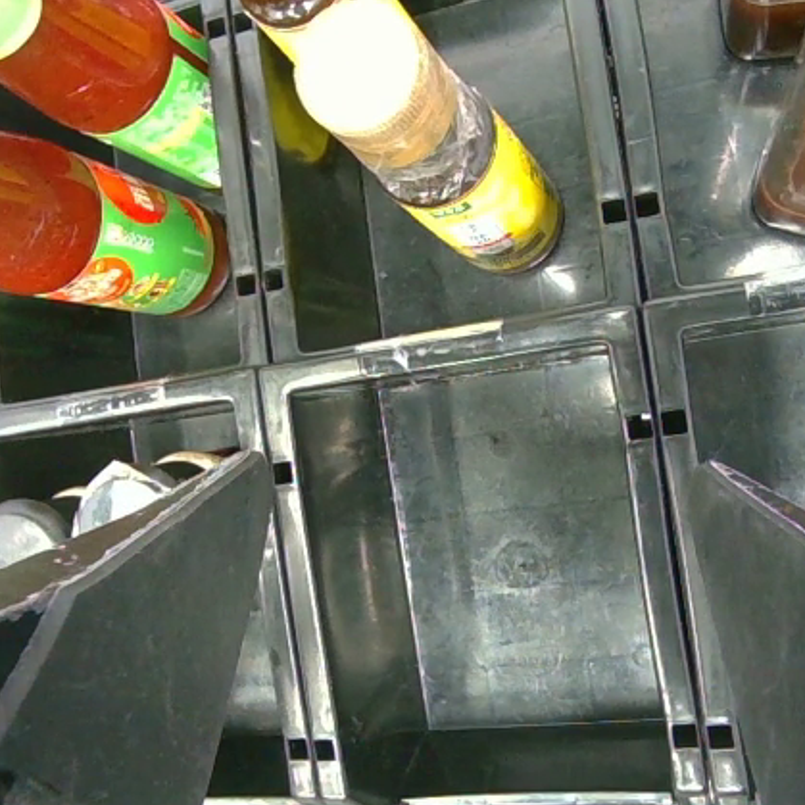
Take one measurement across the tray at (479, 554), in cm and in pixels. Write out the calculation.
Real size ≈ 11.8 cm
Opposite edges: (296, 620), (670, 564)
Size in pixels = sqrt((670 - 296)^2 + (620 - 564)^2) = 378 px
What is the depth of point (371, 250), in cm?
31.7
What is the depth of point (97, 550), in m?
0.10
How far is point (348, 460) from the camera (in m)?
0.27
